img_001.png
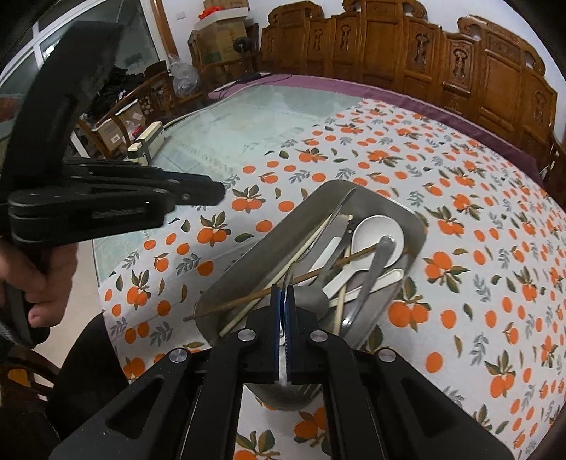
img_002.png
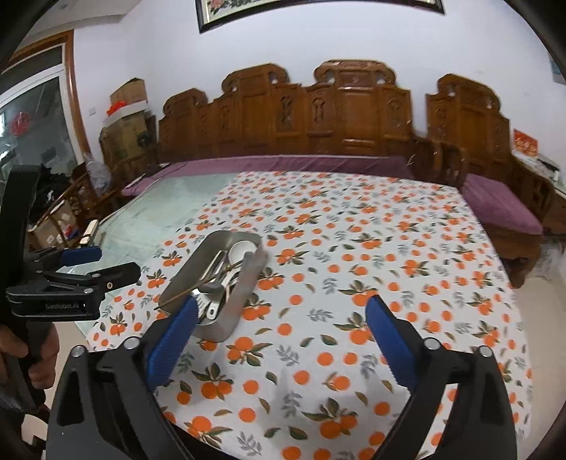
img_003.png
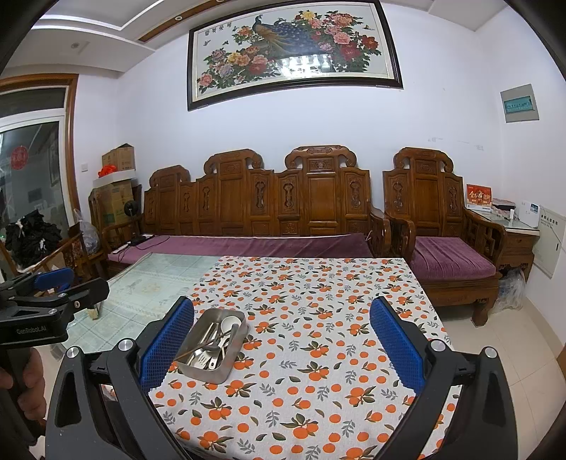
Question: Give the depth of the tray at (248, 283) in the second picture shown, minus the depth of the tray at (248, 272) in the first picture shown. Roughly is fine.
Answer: 153 mm

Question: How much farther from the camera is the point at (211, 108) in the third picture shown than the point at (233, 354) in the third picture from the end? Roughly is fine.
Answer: 1495 mm

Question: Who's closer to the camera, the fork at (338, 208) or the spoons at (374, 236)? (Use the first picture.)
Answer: the spoons

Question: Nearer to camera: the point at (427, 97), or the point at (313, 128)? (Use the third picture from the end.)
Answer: the point at (313, 128)

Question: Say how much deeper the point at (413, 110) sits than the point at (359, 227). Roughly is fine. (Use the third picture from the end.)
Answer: 474 mm

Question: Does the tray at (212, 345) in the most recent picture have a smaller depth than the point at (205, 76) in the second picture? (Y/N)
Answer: Y

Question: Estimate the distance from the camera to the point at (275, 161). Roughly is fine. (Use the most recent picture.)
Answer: 1599 mm

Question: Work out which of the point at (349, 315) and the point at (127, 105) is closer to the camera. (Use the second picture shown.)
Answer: the point at (349, 315)

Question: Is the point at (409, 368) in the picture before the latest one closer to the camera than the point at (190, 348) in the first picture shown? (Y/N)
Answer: Y

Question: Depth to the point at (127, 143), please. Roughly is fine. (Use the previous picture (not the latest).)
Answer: 1484 mm

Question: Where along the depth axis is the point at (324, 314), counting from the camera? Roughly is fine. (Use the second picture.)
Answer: 317 mm

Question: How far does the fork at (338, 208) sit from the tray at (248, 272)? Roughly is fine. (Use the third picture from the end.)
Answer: 132 mm

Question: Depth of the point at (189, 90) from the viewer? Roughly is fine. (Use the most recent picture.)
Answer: 1519 mm

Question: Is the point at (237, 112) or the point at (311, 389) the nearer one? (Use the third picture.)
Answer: the point at (311, 389)

